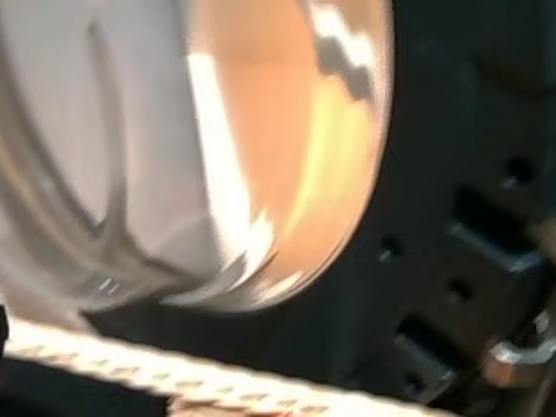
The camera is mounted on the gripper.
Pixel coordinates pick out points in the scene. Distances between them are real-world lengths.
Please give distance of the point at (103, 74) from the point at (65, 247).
About 105 mm
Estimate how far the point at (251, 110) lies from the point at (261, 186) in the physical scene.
About 32 mm
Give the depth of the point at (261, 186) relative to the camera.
About 292 mm
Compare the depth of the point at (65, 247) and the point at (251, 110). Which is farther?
The point at (65, 247)
